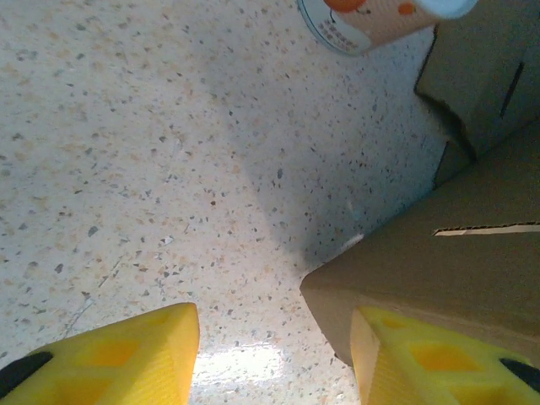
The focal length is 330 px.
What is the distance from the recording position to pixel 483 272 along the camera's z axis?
11.4 cm

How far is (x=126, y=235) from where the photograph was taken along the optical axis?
143 millimetres

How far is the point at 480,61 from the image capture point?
0.250 m

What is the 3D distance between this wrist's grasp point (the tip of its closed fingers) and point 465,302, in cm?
6.2

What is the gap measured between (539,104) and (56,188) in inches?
15.83

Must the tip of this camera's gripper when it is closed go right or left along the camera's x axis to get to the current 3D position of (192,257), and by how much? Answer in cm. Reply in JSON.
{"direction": "left", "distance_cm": 3.8}

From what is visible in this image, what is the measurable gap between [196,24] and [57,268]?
123 mm

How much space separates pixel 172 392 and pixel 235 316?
0.099 metres

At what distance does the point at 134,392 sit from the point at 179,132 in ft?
0.386

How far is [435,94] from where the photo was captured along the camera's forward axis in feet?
0.773

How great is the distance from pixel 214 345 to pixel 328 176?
0.113m

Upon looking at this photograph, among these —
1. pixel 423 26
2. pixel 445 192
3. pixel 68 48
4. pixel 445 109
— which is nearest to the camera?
pixel 68 48

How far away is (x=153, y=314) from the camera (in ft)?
0.272

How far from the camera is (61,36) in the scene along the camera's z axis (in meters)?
0.127

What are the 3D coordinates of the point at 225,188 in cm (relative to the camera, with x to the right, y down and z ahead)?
(-2.2, -0.7, 16.5)

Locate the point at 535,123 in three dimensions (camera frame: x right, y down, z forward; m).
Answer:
(0.241, -0.071, 0.295)

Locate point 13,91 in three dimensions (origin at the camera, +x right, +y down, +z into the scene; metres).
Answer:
(-0.095, -0.041, 0.120)

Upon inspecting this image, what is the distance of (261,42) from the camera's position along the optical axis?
0.170 metres

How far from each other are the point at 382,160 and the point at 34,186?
193 millimetres

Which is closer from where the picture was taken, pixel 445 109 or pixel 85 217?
pixel 85 217

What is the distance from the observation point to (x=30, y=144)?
4.86 inches

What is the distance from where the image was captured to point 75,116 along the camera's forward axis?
130mm

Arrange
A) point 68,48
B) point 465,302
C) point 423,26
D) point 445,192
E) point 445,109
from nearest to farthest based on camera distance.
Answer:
point 465,302, point 68,48, point 423,26, point 445,192, point 445,109

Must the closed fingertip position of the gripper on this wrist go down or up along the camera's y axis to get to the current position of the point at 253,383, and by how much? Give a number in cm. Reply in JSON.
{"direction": "down", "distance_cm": 6.6}

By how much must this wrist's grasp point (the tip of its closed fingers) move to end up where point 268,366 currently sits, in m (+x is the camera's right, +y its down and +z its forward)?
(-0.002, 0.058, 0.091)

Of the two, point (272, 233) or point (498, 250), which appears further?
point (272, 233)

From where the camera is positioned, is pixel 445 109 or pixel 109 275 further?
pixel 445 109
